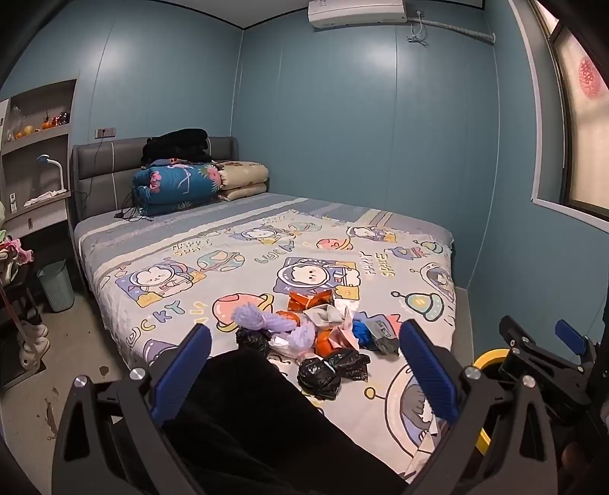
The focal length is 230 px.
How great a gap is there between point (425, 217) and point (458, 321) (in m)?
0.841

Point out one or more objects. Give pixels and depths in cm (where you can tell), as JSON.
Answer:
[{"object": "blue scrap", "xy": [362, 331], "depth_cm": 46.0}, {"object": "orange wrapper", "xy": [310, 301], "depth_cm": 55.4}, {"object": "green wastebasket", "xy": [57, 286]}, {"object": "grey packet", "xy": [385, 337], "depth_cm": 41.5}, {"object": "cartoon bedspread", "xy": [236, 274], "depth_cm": 72.6}]

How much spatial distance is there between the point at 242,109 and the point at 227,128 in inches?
11.53

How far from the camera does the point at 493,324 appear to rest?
85.3cm

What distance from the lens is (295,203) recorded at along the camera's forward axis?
1854 mm

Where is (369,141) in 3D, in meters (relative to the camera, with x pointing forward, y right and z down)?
(1.693, 0.526, -0.962)

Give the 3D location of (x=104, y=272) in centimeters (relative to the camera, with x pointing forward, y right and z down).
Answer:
(64.2, -75.8, 5.3)

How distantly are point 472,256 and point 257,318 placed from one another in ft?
5.959

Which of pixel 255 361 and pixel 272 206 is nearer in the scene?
pixel 255 361

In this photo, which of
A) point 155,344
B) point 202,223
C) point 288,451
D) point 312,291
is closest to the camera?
point 288,451

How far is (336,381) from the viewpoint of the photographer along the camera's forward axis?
0.345 m

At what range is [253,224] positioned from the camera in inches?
48.95

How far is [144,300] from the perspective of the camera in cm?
52.8

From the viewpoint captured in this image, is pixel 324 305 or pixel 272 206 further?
pixel 272 206

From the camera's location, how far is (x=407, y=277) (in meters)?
0.756

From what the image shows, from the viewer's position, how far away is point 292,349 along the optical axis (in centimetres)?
40.7

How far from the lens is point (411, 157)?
1566mm

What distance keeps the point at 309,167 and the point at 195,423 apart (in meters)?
2.113
